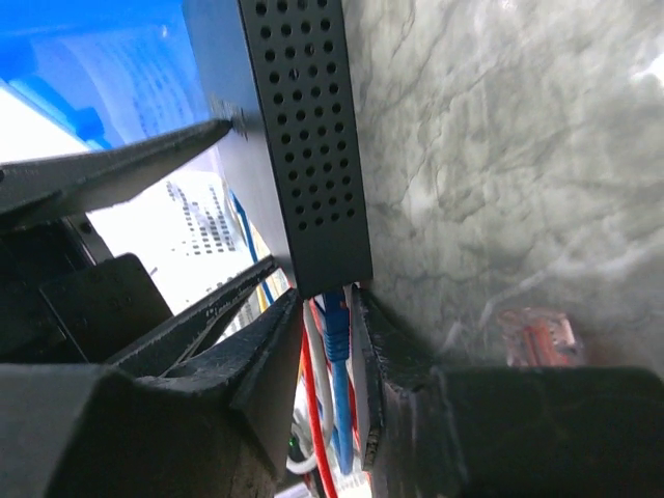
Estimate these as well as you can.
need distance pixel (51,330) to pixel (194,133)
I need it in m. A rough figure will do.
about 0.09 m

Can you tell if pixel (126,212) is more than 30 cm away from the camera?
yes

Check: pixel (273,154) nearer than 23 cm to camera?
yes

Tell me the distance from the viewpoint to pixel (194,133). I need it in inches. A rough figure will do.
about 6 in

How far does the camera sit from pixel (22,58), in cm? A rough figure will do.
about 21 cm

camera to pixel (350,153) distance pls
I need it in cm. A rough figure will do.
about 11 cm

